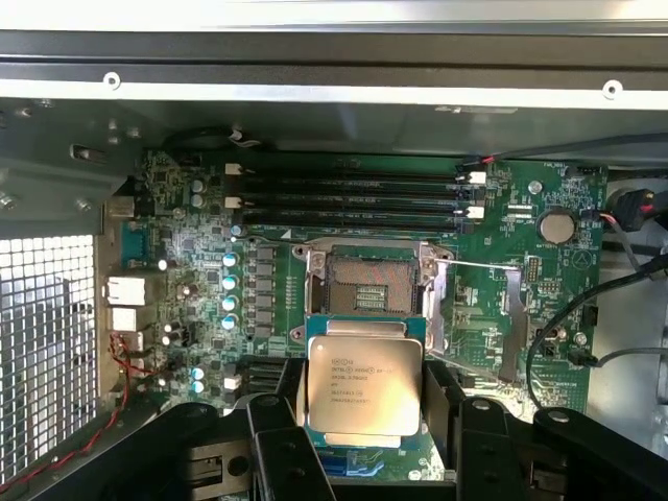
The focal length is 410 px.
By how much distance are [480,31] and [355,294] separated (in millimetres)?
182

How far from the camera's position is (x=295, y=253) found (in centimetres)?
27.3

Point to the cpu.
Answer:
(364, 381)

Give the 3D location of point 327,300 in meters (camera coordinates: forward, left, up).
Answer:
(0.269, 0.004, -0.029)

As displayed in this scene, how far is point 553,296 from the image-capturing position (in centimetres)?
26.5

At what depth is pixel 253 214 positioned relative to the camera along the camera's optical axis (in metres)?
0.27

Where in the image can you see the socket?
(360, 283)

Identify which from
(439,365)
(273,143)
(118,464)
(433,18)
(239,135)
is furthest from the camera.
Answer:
(273,143)

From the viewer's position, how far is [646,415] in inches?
11.00

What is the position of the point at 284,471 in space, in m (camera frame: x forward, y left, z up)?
(0.075, 0.009, -0.040)

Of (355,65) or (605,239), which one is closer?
(355,65)

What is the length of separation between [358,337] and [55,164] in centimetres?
14.8

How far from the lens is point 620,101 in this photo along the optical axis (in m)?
0.11

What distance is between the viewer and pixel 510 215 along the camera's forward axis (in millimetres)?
263

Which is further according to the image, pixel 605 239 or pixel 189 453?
pixel 605 239

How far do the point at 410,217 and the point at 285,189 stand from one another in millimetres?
83

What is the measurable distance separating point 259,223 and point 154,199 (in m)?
0.07

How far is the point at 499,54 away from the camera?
0.11 meters

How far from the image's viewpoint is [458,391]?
0.399 ft
